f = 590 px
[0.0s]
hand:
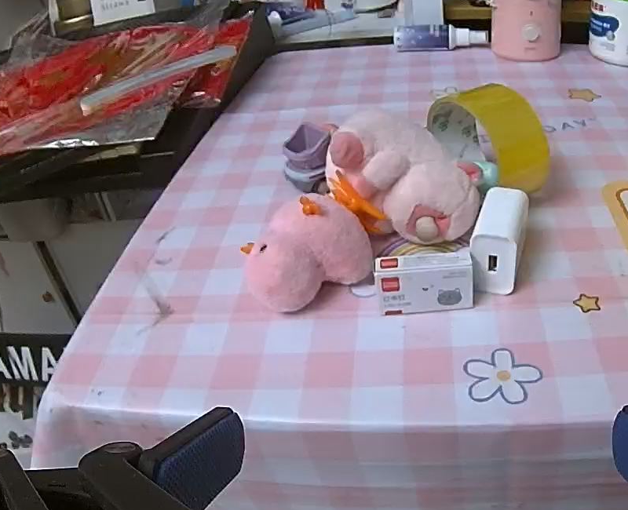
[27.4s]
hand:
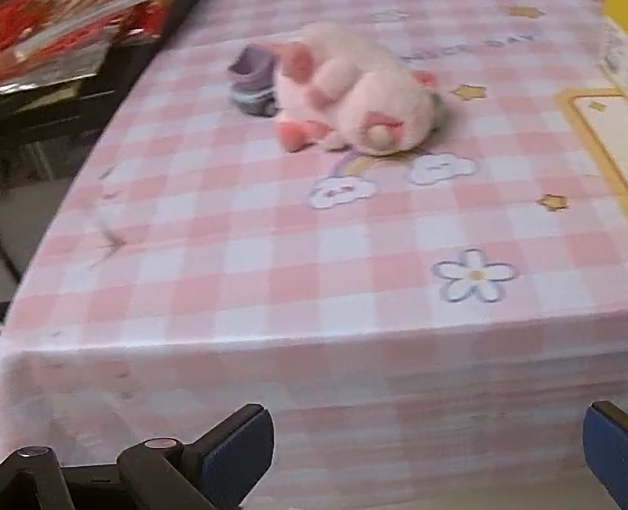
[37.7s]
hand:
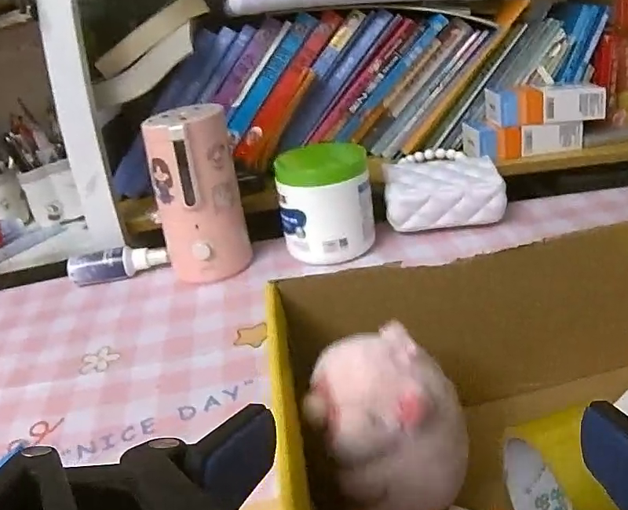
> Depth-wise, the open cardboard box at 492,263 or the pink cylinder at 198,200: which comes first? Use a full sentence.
When the open cardboard box at 492,263 and the pink cylinder at 198,200 are compared by distance to the camera, the closer is the open cardboard box.
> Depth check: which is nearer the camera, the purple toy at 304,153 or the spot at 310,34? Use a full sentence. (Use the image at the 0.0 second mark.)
Of the purple toy at 304,153 and the spot at 310,34, the lower depth value goes to the purple toy at 304,153.
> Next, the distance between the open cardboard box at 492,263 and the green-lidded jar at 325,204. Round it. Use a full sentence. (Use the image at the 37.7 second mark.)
The estimated distance from the green-lidded jar at 325,204 to the open cardboard box at 492,263 is 25 cm.
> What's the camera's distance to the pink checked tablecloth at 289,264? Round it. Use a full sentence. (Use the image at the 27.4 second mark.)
The distance between the camera and the pink checked tablecloth at 289,264 comes out to 31 cm.
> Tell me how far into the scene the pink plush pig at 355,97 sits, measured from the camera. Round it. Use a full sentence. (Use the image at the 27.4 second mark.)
Seen from the camera, the pink plush pig at 355,97 lies at a depth of 34 cm.
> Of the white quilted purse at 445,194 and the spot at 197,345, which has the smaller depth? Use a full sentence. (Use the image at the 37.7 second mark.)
Looking at the white quilted purse at 445,194 and the spot at 197,345, what sits nearer the lens is the spot at 197,345.
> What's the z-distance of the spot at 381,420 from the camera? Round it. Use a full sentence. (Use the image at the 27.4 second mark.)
The estimated depth of the spot at 381,420 from the camera is 31 cm.
